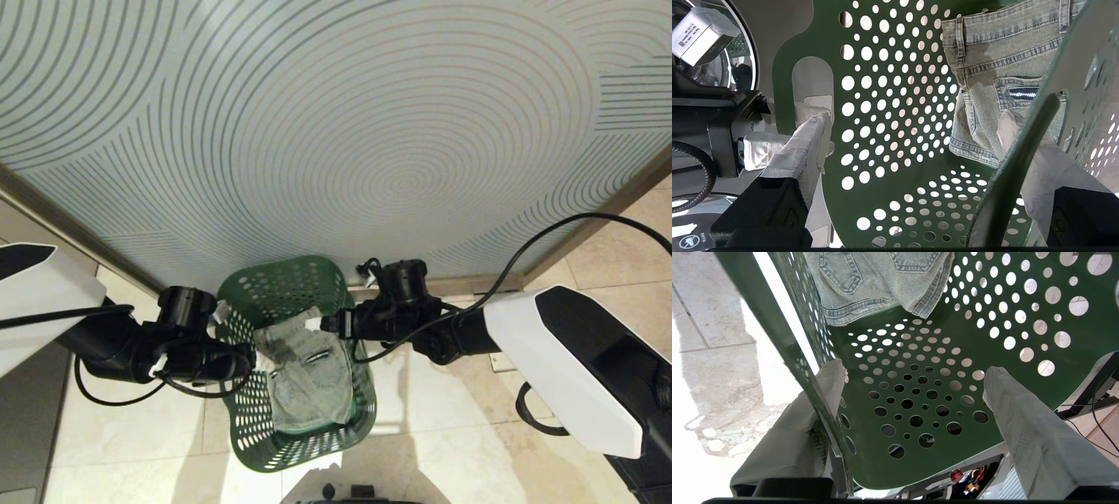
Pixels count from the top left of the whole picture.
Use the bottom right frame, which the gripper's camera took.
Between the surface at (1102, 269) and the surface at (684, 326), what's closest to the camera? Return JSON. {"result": "surface at (1102, 269)"}
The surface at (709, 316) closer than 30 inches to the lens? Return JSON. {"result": true}
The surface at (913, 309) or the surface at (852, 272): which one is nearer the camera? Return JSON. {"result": "surface at (852, 272)"}
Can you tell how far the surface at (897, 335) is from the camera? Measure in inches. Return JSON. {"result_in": 15.9}
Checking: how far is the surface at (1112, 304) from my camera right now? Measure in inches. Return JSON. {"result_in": 8.1}
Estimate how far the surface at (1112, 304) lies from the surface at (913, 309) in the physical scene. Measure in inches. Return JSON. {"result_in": 10.6}
